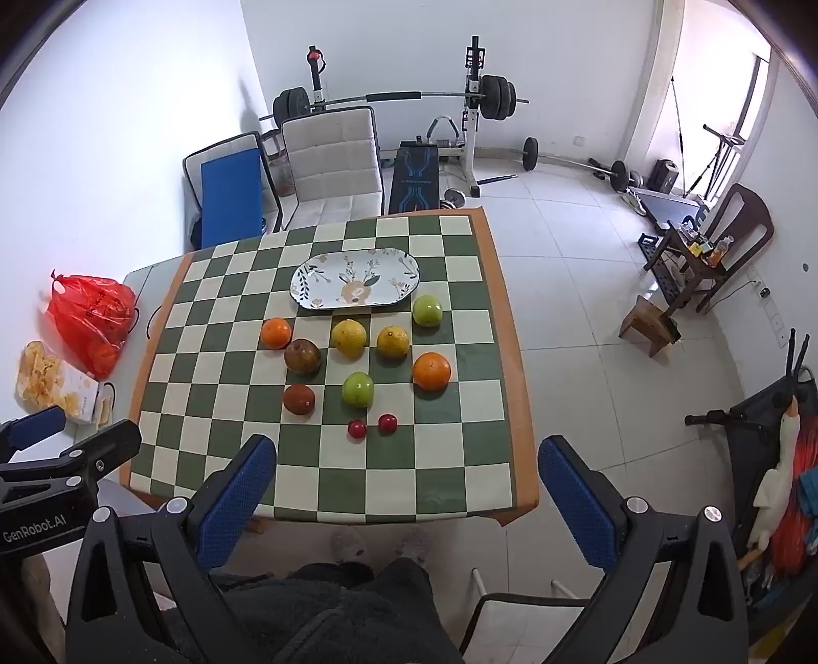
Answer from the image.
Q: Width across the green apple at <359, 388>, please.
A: 5.1 cm
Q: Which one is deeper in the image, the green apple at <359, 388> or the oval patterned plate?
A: the oval patterned plate
